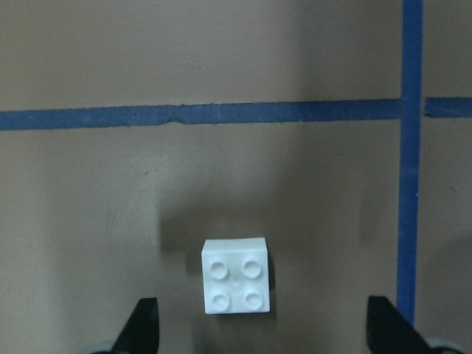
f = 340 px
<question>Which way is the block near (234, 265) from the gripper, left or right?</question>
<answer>Left.</answer>
